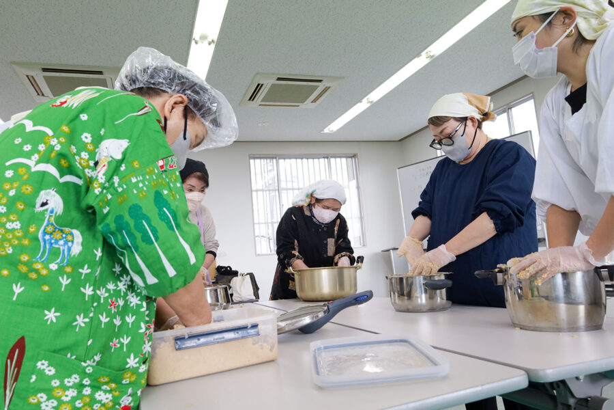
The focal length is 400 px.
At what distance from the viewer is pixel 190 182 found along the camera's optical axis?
2553 mm

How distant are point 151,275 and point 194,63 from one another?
3405 millimetres

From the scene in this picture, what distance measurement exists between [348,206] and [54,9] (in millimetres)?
4848

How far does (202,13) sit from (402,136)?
4.51 metres

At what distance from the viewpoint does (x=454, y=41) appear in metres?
3.62

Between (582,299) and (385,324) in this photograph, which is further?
(385,324)

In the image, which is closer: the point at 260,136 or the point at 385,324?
the point at 385,324

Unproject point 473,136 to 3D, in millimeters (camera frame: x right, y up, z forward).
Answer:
(763, 314, 1827)

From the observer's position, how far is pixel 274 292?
2711 mm

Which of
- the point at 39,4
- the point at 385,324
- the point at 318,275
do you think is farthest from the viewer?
the point at 39,4

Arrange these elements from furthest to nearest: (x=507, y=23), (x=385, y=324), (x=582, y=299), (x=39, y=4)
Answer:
(x=507, y=23)
(x=39, y=4)
(x=385, y=324)
(x=582, y=299)

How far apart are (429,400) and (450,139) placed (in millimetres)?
1460

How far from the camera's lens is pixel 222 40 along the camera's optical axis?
10.8ft

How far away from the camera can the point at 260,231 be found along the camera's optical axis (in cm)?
632

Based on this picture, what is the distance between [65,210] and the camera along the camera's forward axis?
63 centimetres

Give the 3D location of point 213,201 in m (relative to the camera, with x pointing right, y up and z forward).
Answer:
(-1.42, 0.05, 6.09)

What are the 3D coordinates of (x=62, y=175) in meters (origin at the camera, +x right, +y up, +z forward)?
(-0.39, 0.05, 0.64)

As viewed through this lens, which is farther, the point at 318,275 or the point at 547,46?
the point at 318,275

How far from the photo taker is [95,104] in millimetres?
687

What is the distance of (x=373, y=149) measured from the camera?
6.89m

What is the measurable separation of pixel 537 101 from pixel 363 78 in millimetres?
2006

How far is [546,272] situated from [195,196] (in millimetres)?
2103

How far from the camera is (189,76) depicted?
109 centimetres
